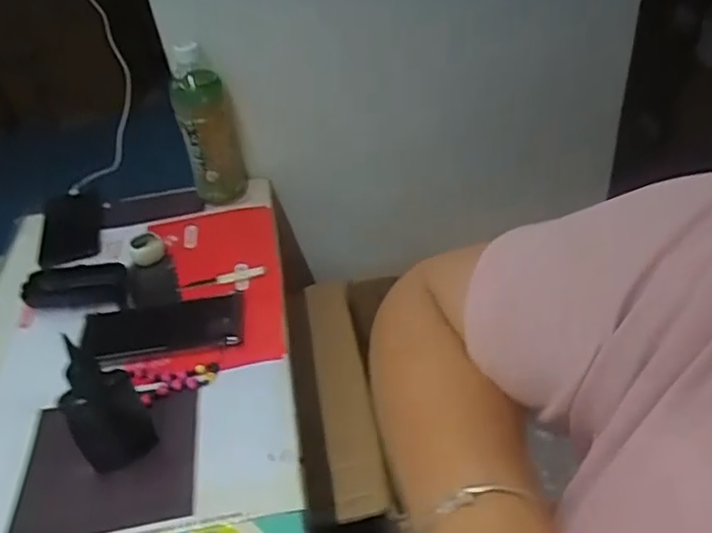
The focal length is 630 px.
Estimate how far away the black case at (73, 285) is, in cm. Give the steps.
Edges: (21, 288), (126, 284)
Physical span ≈ 11.6 cm
Span in the image = sqrt((126 - 21)^2 + (288 - 284)^2) = 105 px
Distance = focal length * physical span / span in the image = 630 * 11.6 / 105 = 69.6 cm
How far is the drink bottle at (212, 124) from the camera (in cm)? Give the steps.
Edges: (183, 44), (229, 203)
Physical span ≈ 20.6 cm
Span in the image = sqrt((229 - 183)^2 + (203 - 44)^2) = 166 px
Distance = focal length * physical span / span in the image = 630 * 20.6 / 166 = 78.2 cm
